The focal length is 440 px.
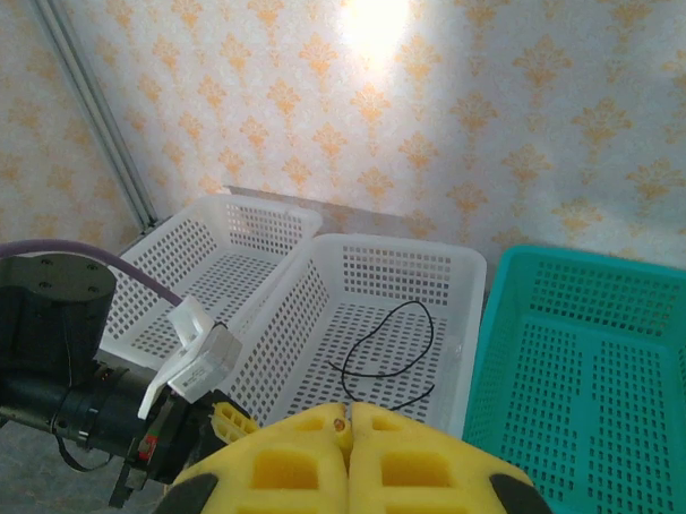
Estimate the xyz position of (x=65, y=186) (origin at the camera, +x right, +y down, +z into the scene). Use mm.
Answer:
(-531, -135, 849)

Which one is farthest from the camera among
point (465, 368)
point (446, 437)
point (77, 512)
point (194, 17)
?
point (194, 17)

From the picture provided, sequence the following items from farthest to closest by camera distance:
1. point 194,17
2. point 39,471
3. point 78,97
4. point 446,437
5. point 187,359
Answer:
1. point 78,97
2. point 194,17
3. point 39,471
4. point 187,359
5. point 446,437

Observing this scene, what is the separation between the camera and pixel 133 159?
0.934 meters

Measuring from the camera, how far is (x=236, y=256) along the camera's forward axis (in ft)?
2.727

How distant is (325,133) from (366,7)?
7.39 inches

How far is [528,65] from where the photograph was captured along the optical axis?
1.593 feet

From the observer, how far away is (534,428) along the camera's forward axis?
505 mm

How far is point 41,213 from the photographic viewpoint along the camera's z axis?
2.697 ft

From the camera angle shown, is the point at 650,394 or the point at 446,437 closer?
the point at 446,437

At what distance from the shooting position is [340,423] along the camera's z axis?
0.079 metres

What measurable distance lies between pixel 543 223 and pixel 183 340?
484mm

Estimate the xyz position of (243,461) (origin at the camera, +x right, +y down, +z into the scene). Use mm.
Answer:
(-15, 31, 67)

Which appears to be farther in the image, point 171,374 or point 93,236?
point 93,236

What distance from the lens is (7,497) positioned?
1.724ft

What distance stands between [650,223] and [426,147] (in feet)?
0.959

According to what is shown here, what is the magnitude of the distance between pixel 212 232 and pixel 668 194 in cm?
70.3

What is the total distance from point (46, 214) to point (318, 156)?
536 mm

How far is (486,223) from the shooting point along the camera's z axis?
2.079 ft

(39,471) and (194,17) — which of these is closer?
(39,471)

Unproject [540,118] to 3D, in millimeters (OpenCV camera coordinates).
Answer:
(232, -163, 513)

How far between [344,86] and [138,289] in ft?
1.464

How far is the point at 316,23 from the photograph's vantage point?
0.571 metres
